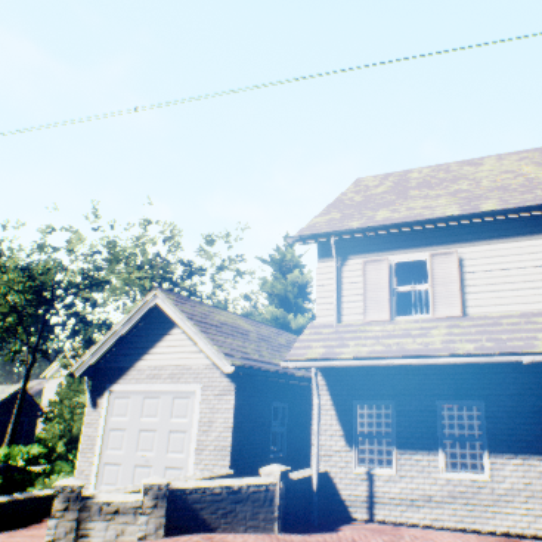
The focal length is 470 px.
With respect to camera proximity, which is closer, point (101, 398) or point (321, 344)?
point (321, 344)

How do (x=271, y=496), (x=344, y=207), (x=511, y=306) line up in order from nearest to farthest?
(x=271, y=496) → (x=511, y=306) → (x=344, y=207)

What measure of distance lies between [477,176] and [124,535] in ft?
42.2

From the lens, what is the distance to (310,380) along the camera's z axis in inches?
640

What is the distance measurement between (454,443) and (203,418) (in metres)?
6.66

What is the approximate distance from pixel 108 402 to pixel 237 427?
14.7ft

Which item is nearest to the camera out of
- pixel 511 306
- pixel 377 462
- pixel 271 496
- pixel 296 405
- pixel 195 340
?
pixel 271 496

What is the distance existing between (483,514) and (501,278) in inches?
200

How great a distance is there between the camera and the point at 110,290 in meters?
38.8

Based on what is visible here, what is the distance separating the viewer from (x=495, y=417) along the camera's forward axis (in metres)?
9.69

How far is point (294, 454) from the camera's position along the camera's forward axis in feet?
51.4

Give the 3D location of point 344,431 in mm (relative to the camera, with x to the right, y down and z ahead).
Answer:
(1823, 3869, 11265)

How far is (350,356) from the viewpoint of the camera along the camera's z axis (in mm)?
10387

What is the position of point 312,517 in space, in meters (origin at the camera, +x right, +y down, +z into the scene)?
(0.92, 5.19, 10.01)

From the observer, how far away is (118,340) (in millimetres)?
15375

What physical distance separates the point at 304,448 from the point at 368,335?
7.12 metres

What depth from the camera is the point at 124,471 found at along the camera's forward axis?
14162 millimetres

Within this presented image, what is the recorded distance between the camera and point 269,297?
31106 mm

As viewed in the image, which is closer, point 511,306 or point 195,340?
point 511,306

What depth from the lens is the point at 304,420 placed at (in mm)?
16550

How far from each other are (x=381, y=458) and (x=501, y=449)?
9.19 ft

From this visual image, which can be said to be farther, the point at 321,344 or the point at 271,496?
the point at 321,344

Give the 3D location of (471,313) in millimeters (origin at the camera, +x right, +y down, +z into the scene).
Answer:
(4712, 1011, 10497)
